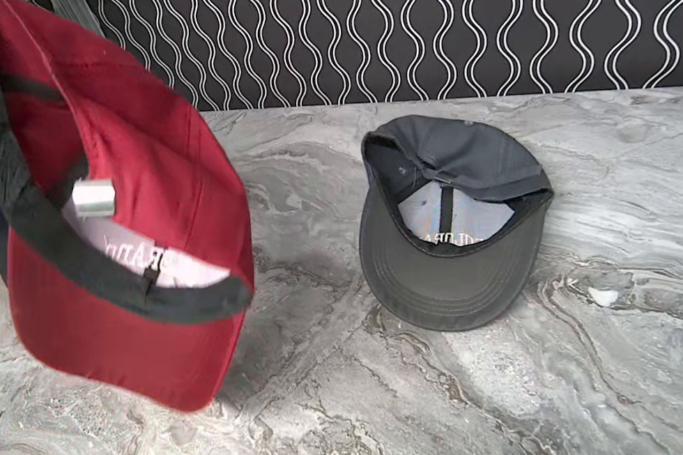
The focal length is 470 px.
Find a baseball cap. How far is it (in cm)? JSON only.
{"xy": [458, 183], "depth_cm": 52.0}
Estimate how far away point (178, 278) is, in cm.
32.0
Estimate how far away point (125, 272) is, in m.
0.318
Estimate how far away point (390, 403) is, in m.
0.402
